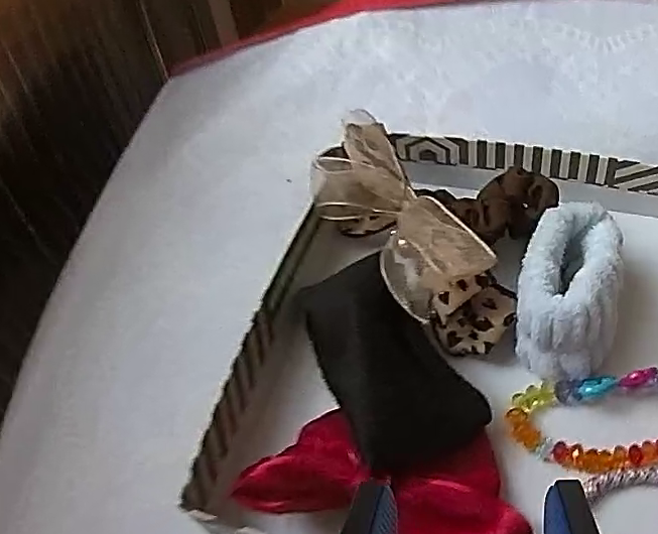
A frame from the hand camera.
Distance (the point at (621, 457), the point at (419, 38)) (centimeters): 29
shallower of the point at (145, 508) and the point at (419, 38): point at (145, 508)
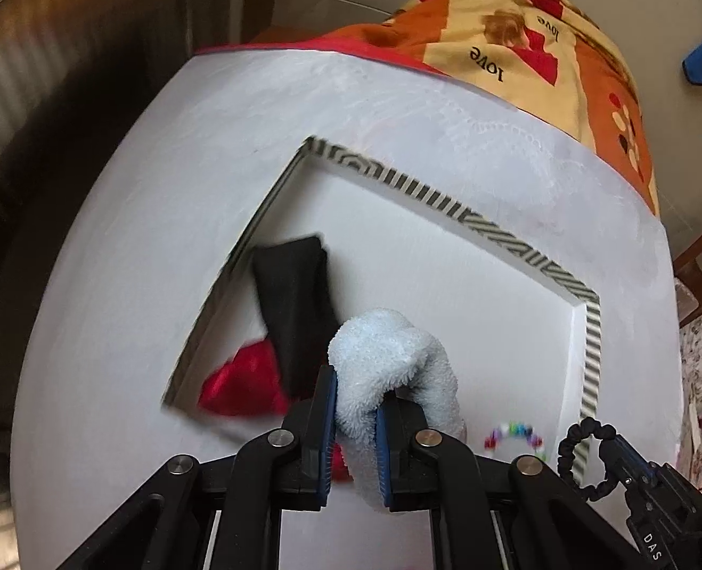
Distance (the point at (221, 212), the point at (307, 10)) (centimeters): 56
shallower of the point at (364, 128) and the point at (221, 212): point at (221, 212)
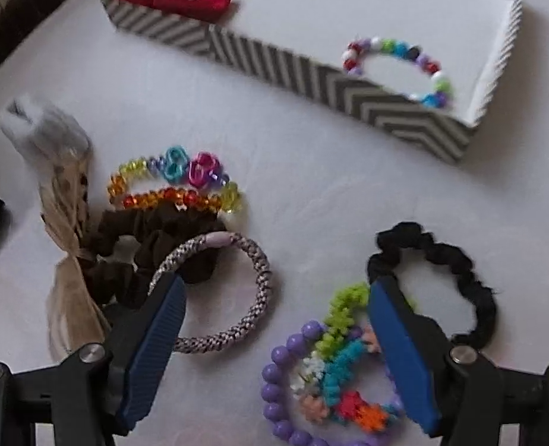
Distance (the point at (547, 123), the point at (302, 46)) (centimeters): 18
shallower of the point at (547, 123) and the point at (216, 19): point at (547, 123)
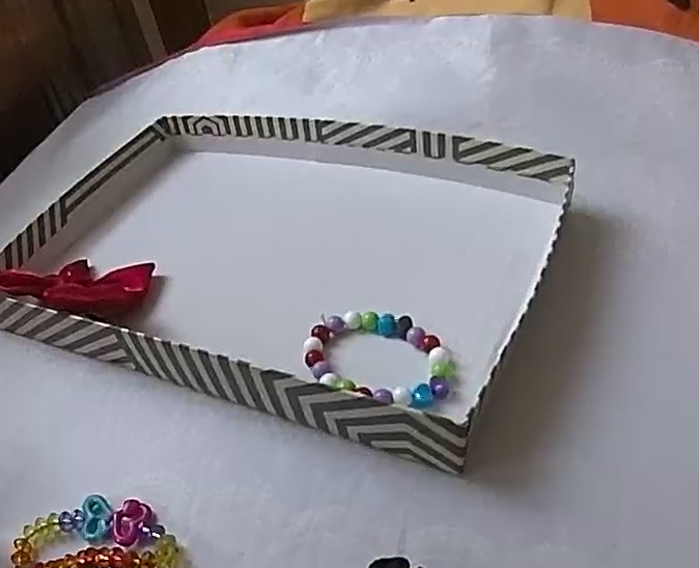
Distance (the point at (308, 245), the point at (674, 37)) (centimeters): 37
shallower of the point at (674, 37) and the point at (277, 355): point at (277, 355)
